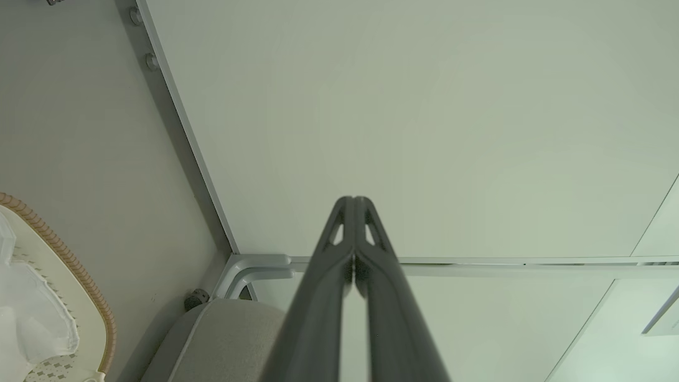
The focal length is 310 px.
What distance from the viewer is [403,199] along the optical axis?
0.754m

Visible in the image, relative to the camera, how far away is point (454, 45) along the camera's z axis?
0.568 metres

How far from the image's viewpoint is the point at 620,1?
0.491 m

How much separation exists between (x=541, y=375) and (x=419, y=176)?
1.017 meters

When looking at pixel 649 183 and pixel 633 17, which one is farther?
pixel 649 183

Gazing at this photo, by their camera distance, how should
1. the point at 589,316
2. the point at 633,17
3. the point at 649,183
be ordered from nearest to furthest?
1. the point at 633,17
2. the point at 649,183
3. the point at 589,316

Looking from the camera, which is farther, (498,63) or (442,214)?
(442,214)

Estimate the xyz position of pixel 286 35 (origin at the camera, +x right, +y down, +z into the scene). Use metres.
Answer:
(-0.102, -0.302, 0.601)

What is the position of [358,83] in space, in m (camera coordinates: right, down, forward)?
(0.040, -0.221, 0.631)

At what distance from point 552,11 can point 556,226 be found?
1.625 feet

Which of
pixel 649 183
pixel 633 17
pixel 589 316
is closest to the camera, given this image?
pixel 633 17

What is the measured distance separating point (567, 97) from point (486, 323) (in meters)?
0.717

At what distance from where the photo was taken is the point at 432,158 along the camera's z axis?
0.688 metres

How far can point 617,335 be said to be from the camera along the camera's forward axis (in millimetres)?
910

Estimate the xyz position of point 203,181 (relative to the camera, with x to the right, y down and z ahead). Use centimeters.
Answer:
(-35.9, -2.6, 80.2)

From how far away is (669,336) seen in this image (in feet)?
2.881

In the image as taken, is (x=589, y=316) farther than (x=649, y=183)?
Yes

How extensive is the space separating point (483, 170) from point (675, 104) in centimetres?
37.9

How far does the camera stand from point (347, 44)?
1.927 ft

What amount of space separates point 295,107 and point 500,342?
102.5cm

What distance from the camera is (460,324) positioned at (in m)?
0.960

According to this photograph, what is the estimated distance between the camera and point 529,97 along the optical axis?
0.596m

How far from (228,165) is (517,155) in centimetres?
68.4
